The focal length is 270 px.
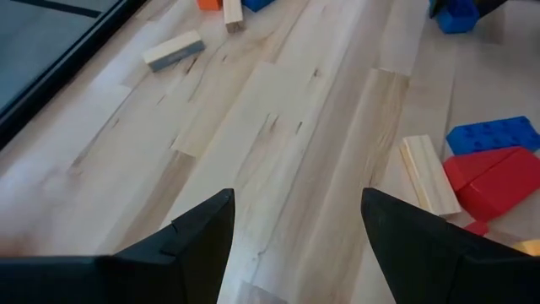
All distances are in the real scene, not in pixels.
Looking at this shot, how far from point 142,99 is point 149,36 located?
0.12 meters

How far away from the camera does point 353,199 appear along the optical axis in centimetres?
24.4

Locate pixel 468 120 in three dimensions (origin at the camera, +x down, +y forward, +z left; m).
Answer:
(-0.034, 0.272, -0.197)

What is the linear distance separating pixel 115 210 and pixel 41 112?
182 mm

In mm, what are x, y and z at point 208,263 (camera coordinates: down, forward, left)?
(31, 76, 18)

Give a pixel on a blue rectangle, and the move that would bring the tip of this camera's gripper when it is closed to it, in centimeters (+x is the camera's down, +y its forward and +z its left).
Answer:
(494, 135), offset (-3.6, 12.9, -18.5)

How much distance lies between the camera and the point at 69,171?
0.29 m

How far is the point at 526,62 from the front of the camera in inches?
11.80

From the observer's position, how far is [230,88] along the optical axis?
1.055ft

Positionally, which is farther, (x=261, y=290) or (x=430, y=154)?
(x=430, y=154)

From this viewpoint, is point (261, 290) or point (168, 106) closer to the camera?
point (261, 290)

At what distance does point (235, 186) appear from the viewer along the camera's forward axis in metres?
0.26

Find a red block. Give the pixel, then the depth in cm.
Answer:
[494, 179], 21.3 cm

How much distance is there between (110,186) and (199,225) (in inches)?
9.72

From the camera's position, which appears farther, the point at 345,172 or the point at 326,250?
the point at 345,172

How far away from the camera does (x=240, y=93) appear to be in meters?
0.32

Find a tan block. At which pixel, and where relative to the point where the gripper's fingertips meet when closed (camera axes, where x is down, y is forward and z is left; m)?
(429, 175), offset (-0.001, 0.127, -0.126)

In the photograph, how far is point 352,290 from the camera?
0.21 metres

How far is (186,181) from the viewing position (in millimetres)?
268

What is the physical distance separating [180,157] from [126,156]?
0.195ft
